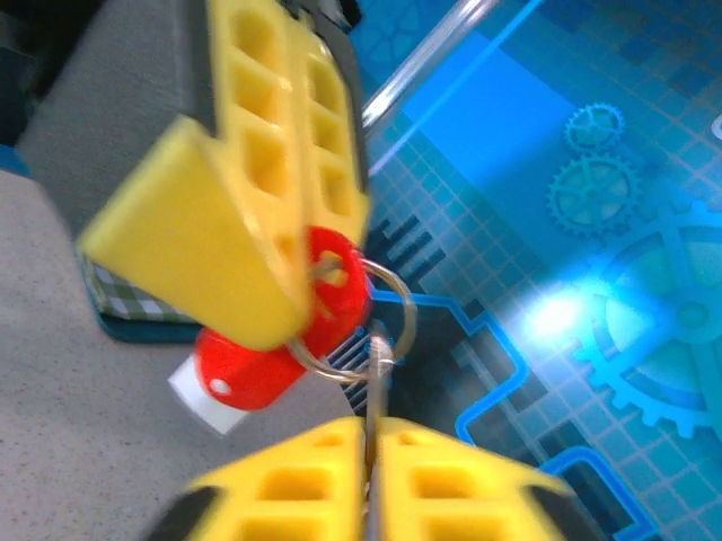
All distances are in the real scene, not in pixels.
1. If I drew a straight line from pixel column 304, row 121 to pixel column 381, row 381, how long would it be?
5.4 centimetres
2. What's the distance from my viewpoint to pixel column 283, row 46?
8.4 centimetres
3. Which is the more distant of pixel column 167, row 384 and pixel column 475, row 390?
pixel column 475, row 390
4. Estimate depth: pixel column 474, row 414.
66.1 centimetres
5. Estimate the camera's range to pixel column 524, row 74.
73.3 centimetres
6. How much is the distance from pixel column 475, row 390 to pixel column 283, row 46?
65.1 centimetres
7. how far is it pixel column 167, row 384 to pixel column 474, row 414
43.0 centimetres
8. Camera-to-pixel column 381, row 381 range?
8.9 centimetres
